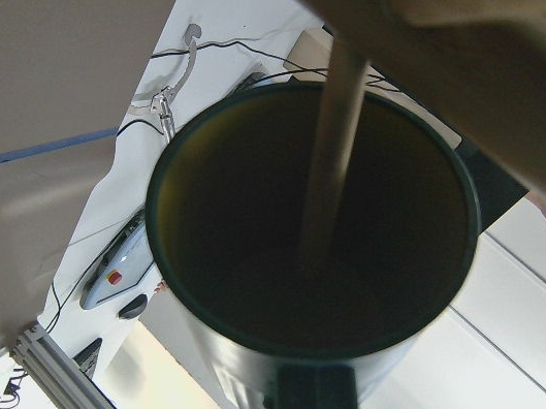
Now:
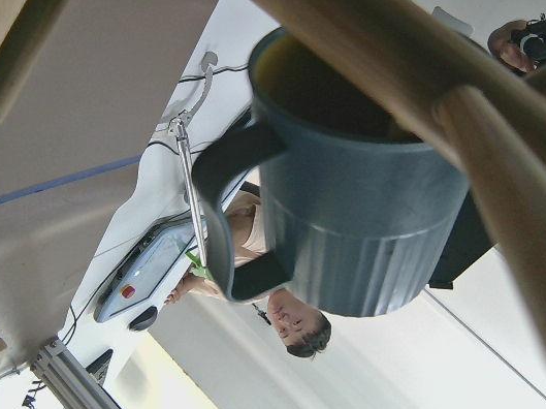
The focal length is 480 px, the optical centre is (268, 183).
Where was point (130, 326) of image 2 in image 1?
[119, 315]
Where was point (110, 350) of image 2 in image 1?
[100, 339]
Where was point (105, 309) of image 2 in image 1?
[92, 295]
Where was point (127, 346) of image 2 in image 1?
[117, 335]
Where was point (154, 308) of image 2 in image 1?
[144, 296]
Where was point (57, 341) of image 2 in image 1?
[37, 326]
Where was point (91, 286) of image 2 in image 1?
[75, 271]
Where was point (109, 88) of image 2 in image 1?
[78, 48]
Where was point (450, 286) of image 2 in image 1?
hidden
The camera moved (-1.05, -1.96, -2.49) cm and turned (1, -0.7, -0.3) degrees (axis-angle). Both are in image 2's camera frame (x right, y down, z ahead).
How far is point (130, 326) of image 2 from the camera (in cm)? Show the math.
In image 1: (119, 315)
Lens distortion: small
With the camera's turn undone = (119, 315) rotated by (-1, 0.7, 0.3) degrees = (124, 323)
Parallax in x = 124 - 130 = -6 px, too small to triangulate
Estimated depth ≈ 146.0 cm
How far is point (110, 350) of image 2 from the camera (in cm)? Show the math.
In image 1: (100, 339)
Lens distortion: small
With the camera's turn undone = (100, 339) rotated by (-1, 0.7, 0.3) degrees = (105, 347)
Parallax in x = 105 - 110 = -5 px, too small to triangulate
Estimated depth ≈ 149.0 cm
